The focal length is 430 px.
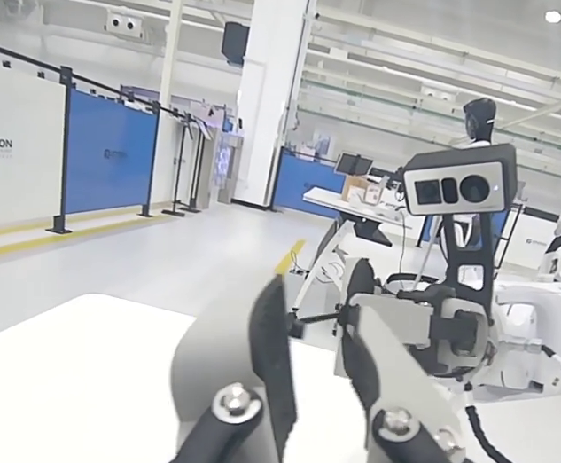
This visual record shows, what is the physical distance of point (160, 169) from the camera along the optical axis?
177.45 inches

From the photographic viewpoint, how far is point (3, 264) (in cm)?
248.2

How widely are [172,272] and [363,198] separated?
1.412 m

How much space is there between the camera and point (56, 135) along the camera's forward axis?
9.832ft

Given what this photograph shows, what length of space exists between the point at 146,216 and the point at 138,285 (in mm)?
1953

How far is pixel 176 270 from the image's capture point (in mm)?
3044

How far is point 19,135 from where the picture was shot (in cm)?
270.7

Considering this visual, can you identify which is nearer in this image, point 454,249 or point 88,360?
point 454,249

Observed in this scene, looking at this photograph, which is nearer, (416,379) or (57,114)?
(416,379)

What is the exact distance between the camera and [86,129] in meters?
3.307

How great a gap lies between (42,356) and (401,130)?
5855 millimetres

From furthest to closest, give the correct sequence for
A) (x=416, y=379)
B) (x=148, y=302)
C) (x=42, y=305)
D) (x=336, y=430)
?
(x=148, y=302) > (x=42, y=305) > (x=336, y=430) > (x=416, y=379)

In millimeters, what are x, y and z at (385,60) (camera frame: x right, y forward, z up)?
(1349, 5753, 2158)

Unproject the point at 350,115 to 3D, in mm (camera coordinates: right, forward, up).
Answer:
(943, 5966, 1526)

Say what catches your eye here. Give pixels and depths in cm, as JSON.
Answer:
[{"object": "broad white column", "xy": [282, 19], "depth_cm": 467.9}]

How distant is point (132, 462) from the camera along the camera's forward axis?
365 mm

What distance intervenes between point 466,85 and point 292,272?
3.796 meters

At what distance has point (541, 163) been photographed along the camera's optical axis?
5.427 meters
